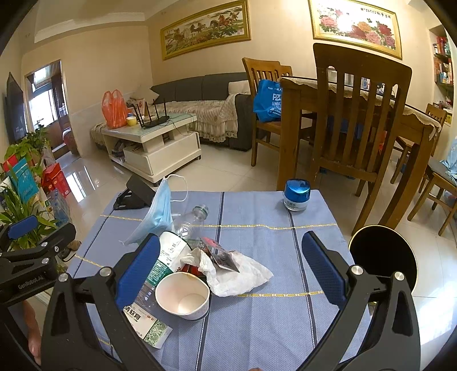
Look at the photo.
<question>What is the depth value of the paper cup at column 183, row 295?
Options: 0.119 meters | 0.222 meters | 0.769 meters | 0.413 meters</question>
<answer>0.222 meters</answer>
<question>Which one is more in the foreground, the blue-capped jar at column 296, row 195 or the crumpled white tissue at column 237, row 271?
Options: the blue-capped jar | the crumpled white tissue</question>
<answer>the crumpled white tissue</answer>
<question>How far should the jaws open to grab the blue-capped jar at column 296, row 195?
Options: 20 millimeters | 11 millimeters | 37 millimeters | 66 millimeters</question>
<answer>66 millimeters</answer>
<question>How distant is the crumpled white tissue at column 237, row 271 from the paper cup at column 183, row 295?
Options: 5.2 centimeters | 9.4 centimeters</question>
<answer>9.4 centimeters</answer>
